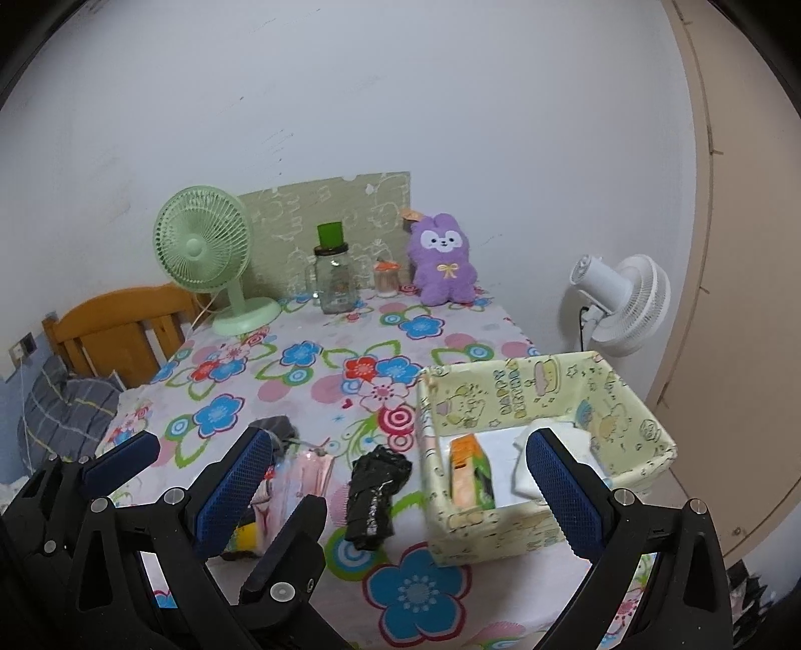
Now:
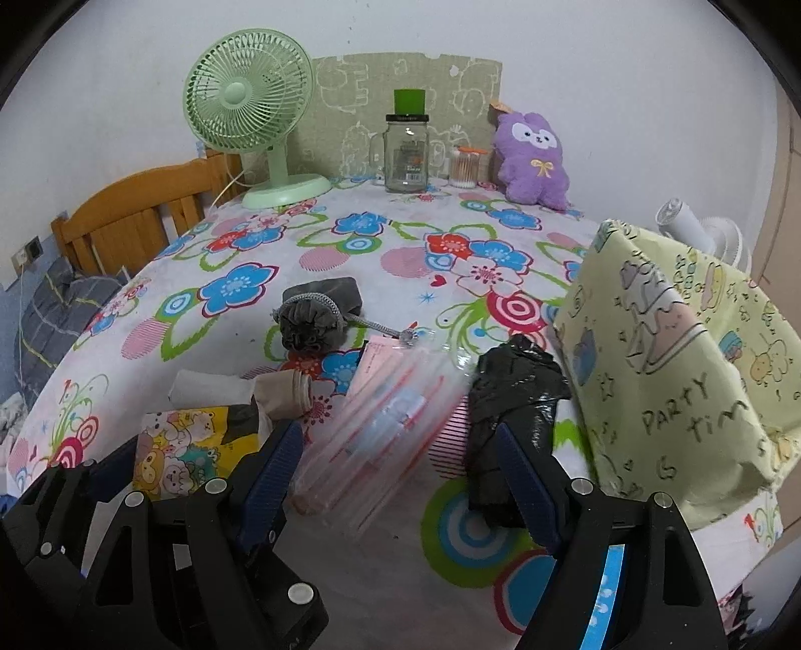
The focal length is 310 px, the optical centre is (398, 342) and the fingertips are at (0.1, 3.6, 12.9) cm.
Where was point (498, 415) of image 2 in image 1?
[356, 493]
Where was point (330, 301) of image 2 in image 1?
[272, 434]
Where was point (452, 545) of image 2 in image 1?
[340, 560]
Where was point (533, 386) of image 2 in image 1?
[374, 478]
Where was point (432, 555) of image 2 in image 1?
[330, 565]
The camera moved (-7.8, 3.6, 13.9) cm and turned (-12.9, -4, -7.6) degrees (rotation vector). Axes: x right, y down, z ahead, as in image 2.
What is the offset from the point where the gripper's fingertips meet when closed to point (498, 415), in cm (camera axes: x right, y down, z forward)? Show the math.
Match in image 1: (356, 493)
Lens distortion: too large to triangulate
Estimated depth ~ 13.6 cm
Right of the camera ~ 4.7 cm
Down from the camera ~ 3.4 cm
Offset = (right, down, depth) - fingertips = (4.7, 3.4, 13.6) - (0.1, 3.6, 12.9) = (4.6, -0.2, 0.7) cm
If I closed now, would that point be between the fingertips? maybe
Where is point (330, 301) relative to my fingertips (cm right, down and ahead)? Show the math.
Match in image 1: (272, 434)
Lens distortion: too large to triangulate
Estimated depth ~ 18.6 cm
Right of the camera = (x - centre x) * depth / focal length = (330 - 398) * 18.6 / 310 = -4.1 cm
Down from the camera = (y - centre y) * depth / focal length = (301 - 342) * 18.6 / 310 = -2.5 cm
Offset = (right, down, depth) - fingertips = (-4.1, -2.5, 18.6) - (0.1, 3.6, 12.9) = (-4.2, -6.1, 5.7) cm
If I closed now, would that point be between the fingertips? no
